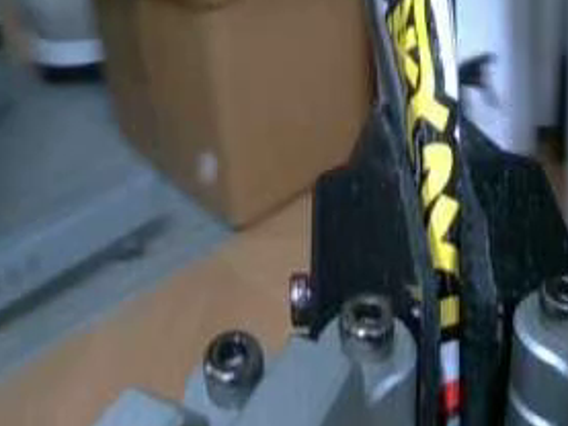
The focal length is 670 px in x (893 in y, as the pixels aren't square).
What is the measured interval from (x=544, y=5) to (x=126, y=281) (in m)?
0.830

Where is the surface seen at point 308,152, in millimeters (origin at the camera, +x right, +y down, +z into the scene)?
(48, -85, 1216)

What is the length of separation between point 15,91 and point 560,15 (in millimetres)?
1429

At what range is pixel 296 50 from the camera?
1143mm

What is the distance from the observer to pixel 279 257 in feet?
3.616

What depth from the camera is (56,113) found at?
1684 millimetres

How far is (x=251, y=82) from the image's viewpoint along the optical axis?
43.60 inches

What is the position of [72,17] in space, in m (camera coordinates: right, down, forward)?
(-0.544, -0.384, 1.731)

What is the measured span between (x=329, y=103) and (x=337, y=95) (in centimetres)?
2.3

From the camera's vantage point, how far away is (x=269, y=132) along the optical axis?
1156 mm

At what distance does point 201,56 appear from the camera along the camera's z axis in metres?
1.093

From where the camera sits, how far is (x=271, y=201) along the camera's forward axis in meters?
1.198

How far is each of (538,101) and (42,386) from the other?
0.931 meters

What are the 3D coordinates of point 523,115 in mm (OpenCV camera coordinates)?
(443, -134, 1170)

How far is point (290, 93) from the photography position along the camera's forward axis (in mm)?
1160

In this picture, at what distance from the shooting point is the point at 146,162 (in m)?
1.417
